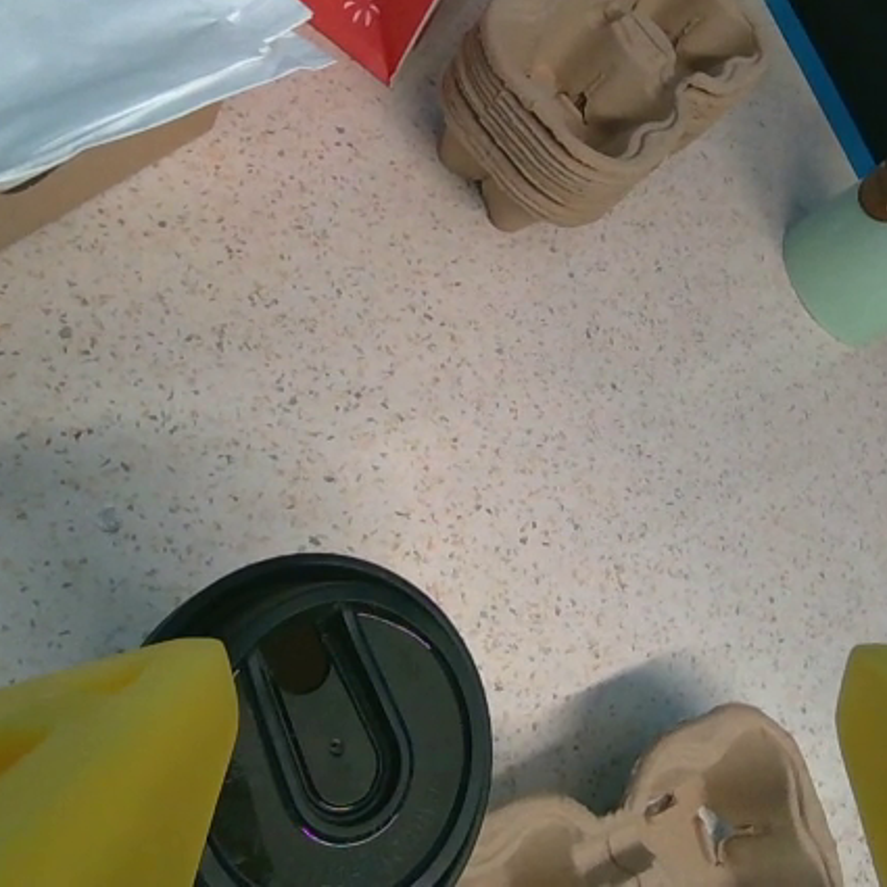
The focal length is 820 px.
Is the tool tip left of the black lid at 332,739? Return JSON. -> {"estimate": false}
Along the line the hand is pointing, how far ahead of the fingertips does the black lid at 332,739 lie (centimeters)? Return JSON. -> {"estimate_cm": 5.2}
